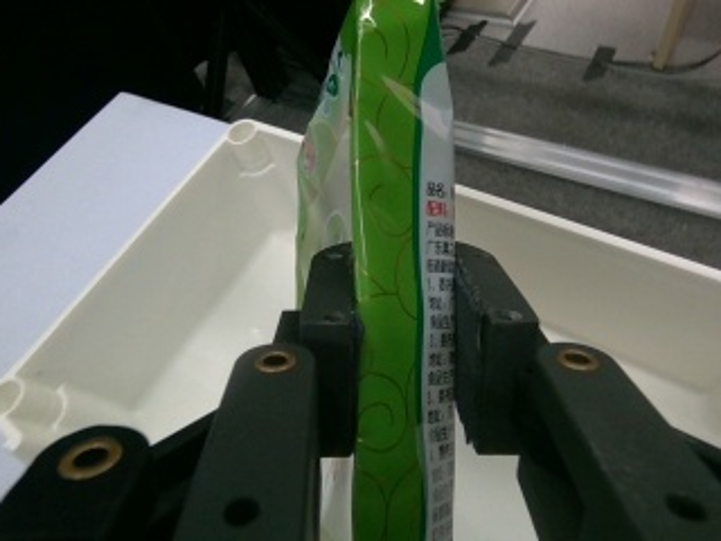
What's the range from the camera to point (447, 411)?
Roughly 0.09 m
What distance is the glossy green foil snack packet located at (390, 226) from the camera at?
Roughly 0.08 m
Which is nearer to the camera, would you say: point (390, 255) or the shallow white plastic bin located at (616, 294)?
Point (390, 255)
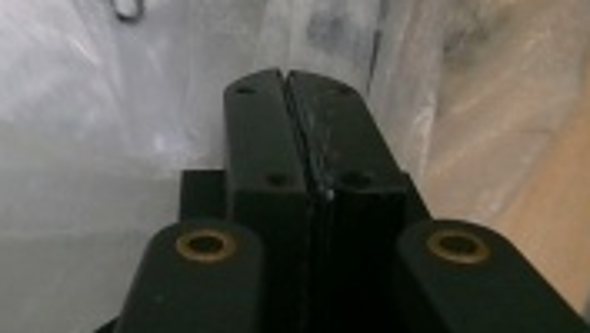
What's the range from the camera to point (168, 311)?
Roughly 0.06 m
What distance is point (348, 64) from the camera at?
Roughly 0.12 m
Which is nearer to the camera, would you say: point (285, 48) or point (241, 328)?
Point (241, 328)
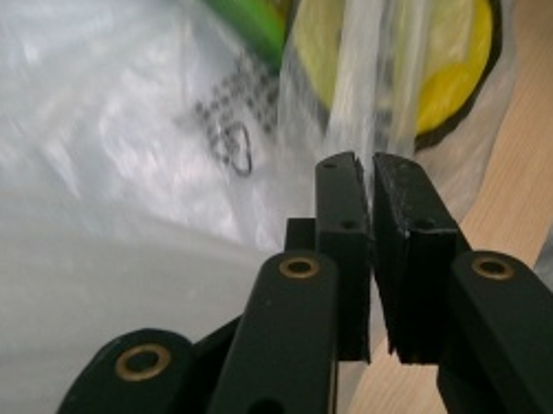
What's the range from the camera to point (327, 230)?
Roughly 0.08 m
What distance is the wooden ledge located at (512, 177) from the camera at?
Roughly 0.23 m
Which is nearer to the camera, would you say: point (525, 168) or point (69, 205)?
Point (69, 205)
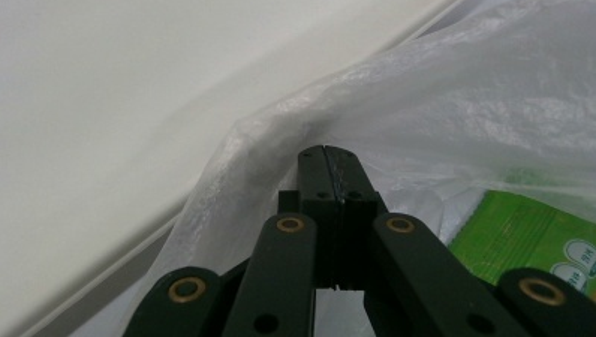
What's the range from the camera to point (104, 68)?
Roughly 0.10 m
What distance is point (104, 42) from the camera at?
Roughly 0.10 m
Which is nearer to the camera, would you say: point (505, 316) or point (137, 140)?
Point (505, 316)
